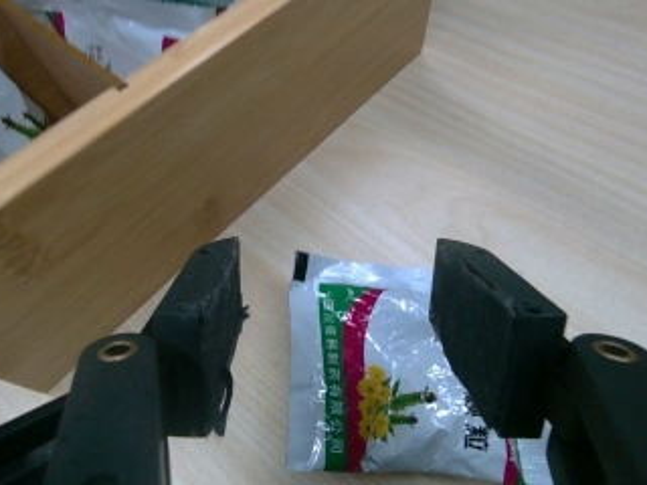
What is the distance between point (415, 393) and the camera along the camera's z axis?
0.134 metres

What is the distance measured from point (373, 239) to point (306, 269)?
0.115 feet

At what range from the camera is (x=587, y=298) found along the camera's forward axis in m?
0.162

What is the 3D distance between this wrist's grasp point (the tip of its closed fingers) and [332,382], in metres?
0.043

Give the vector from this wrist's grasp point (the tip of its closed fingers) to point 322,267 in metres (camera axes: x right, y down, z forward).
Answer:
(-0.003, 0.003, 0.044)

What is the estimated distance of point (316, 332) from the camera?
5.61 inches

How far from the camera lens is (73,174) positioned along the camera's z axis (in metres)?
0.107

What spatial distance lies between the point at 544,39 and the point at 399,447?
0.711 feet

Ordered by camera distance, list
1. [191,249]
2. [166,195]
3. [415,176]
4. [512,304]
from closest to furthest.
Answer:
[512,304] < [166,195] < [191,249] < [415,176]

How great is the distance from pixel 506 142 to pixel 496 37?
0.244ft

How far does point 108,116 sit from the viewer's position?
10.9 cm

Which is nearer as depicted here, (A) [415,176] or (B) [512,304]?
(B) [512,304]

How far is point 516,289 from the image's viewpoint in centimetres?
7.6

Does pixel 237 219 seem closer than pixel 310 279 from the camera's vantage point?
No

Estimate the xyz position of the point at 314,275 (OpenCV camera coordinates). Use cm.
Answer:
(-0.3, 1.2, 15.3)

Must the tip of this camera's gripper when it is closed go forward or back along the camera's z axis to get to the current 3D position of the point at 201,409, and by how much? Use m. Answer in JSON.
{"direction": "back", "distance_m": 0.042}

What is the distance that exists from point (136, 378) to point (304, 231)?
0.400ft

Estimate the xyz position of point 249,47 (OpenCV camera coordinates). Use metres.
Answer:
(-0.022, -0.059, 0.131)

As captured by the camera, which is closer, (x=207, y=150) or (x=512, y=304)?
(x=512, y=304)

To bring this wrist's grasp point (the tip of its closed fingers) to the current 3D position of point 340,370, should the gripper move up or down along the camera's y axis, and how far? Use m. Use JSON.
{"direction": "down", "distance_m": 0.033}

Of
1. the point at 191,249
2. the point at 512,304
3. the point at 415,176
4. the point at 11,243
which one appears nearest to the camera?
the point at 512,304

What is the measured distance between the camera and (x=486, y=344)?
0.078 metres

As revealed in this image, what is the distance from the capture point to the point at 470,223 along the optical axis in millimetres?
178

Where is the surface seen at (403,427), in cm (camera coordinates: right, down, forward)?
(2.3, 5.4, 12.9)

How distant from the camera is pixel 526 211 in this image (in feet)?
0.593

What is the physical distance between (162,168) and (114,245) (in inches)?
1.12

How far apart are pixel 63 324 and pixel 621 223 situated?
0.206 meters
